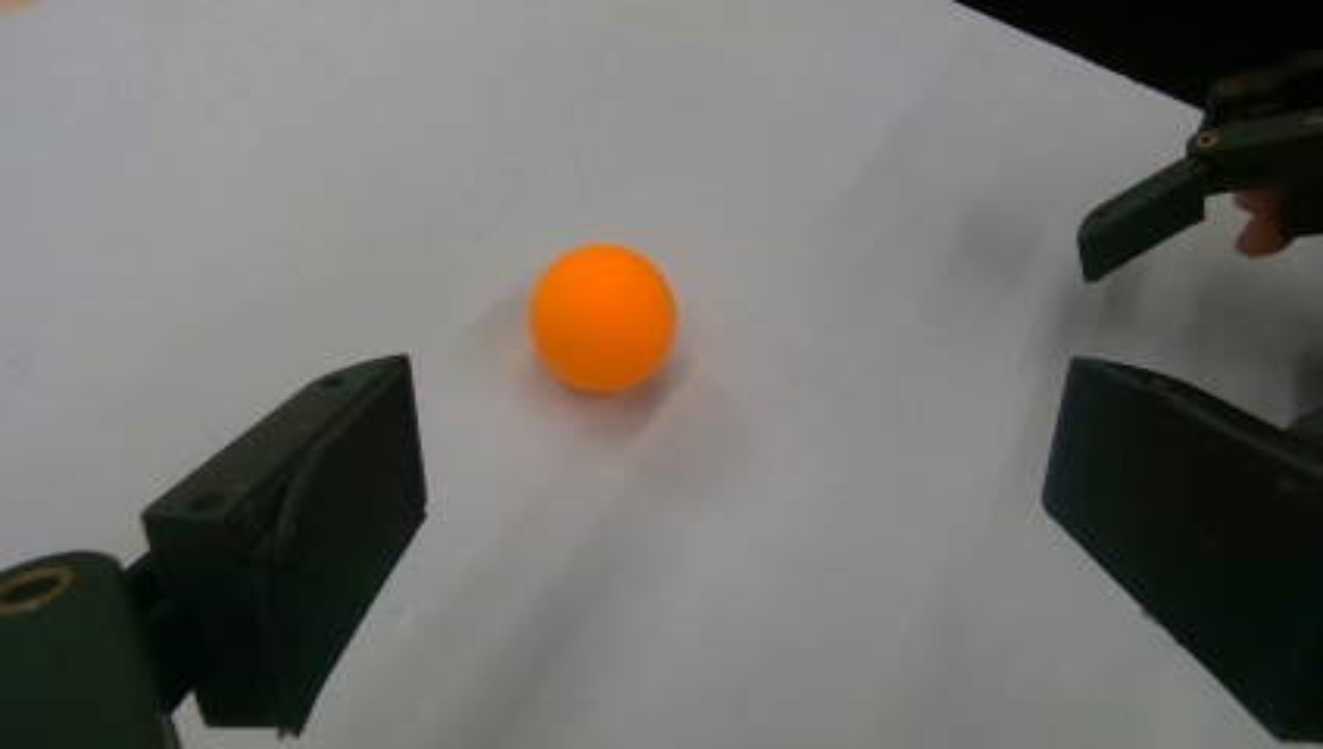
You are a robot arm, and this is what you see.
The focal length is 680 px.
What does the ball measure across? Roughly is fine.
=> About 4cm
